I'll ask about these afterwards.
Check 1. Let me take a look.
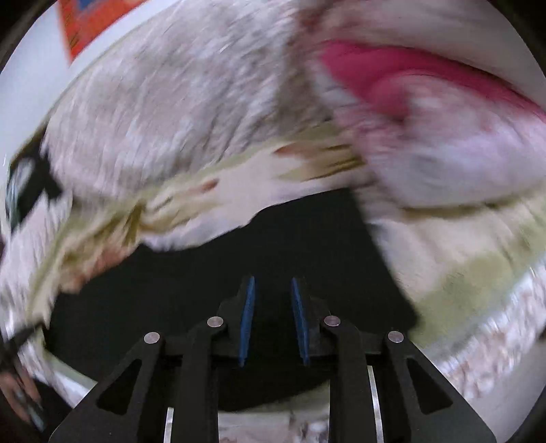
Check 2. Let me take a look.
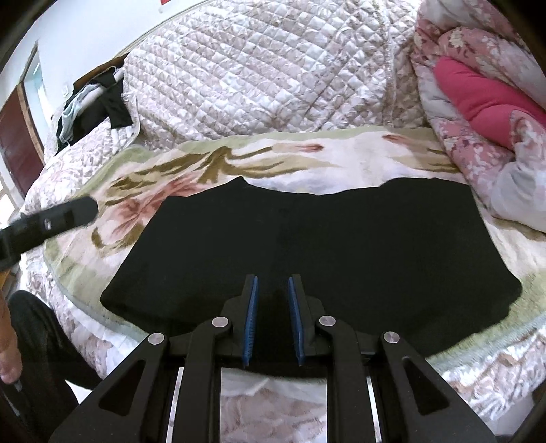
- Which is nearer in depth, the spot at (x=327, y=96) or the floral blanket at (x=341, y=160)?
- The floral blanket at (x=341, y=160) is closer to the camera.
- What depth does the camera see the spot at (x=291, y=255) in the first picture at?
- Approximately 18.4 centimetres.
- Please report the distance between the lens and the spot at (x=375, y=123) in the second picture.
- I'd estimate 43.1 centimetres.
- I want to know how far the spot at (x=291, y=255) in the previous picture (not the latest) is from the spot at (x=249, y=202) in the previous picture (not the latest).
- I'd say 15.5 centimetres.
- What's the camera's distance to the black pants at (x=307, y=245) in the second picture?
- Somewhere near 18.9 centimetres.
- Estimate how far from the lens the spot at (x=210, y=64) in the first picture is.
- About 34.9 centimetres from the camera.
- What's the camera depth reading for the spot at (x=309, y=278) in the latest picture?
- The depth is 16.4 centimetres.
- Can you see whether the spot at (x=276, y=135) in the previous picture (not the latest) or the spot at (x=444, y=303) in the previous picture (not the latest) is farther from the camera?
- The spot at (x=276, y=135) in the previous picture (not the latest), I'd say.
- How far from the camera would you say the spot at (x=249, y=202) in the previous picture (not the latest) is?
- Roughly 31.7 centimetres.
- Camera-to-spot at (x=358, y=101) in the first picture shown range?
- Roughly 31.7 centimetres from the viewpoint.
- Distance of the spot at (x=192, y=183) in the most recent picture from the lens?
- Roughly 36.6 centimetres.
